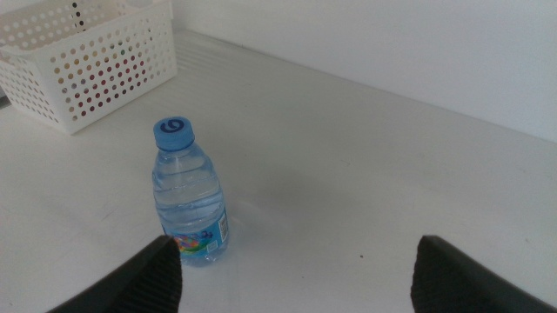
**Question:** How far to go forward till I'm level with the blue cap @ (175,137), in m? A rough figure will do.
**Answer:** 0.20 m

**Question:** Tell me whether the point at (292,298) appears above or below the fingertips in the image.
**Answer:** below

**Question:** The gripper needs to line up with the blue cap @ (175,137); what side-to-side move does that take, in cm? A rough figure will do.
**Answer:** left: 9 cm

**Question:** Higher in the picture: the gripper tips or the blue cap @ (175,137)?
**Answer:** the blue cap @ (175,137)

